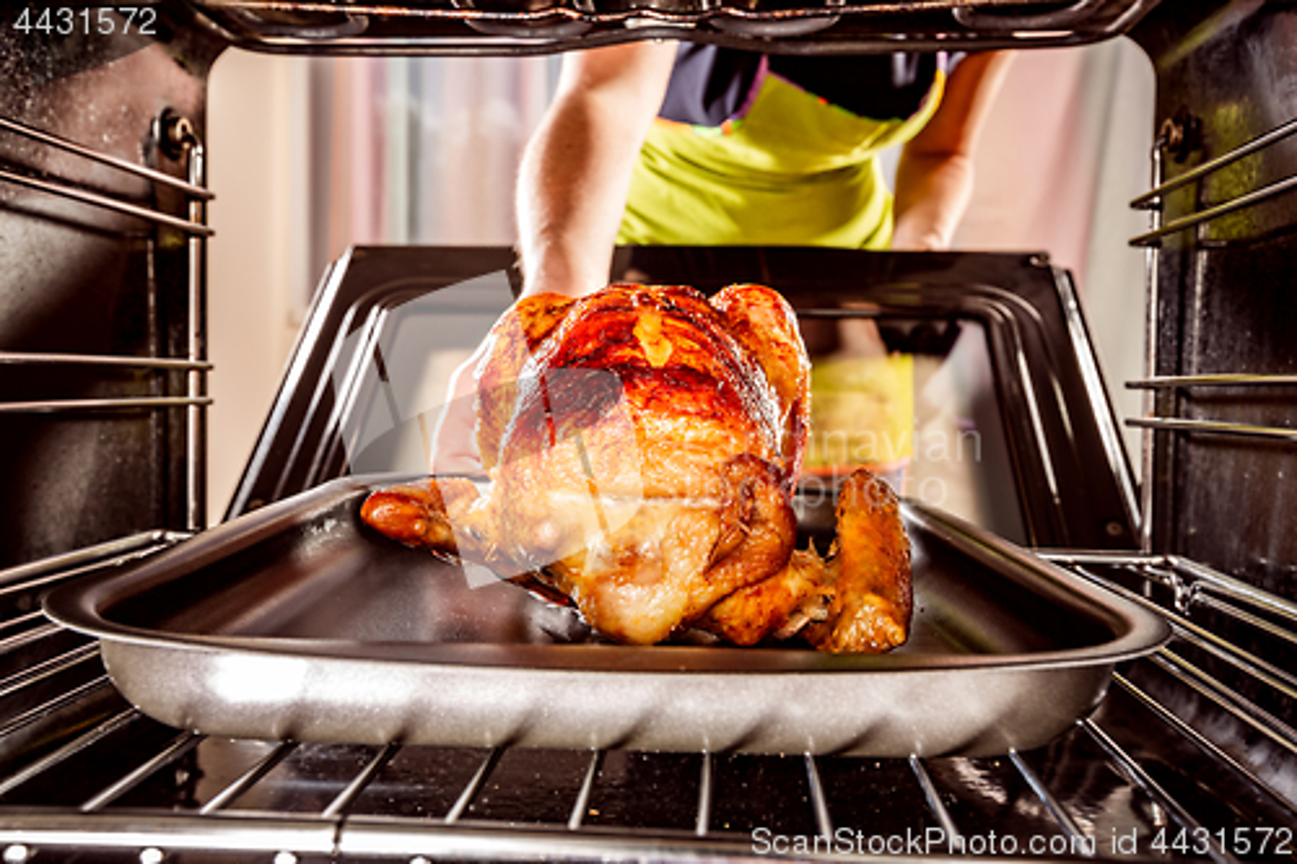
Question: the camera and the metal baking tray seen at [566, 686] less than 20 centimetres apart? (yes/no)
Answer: no

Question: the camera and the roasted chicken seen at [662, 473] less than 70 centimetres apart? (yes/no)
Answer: yes

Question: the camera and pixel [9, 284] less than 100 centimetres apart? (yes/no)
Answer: yes

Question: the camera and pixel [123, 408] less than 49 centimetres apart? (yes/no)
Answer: no

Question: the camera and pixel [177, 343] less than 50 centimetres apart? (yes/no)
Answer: no

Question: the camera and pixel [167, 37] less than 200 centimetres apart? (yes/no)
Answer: yes

